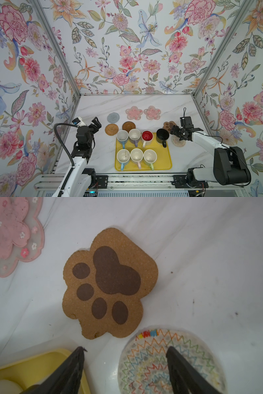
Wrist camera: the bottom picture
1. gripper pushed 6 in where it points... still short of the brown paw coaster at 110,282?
no
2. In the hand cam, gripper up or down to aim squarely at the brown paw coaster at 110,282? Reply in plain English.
In the picture, up.
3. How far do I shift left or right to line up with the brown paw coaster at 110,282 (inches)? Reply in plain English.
I'd say 0.6 in to the left.
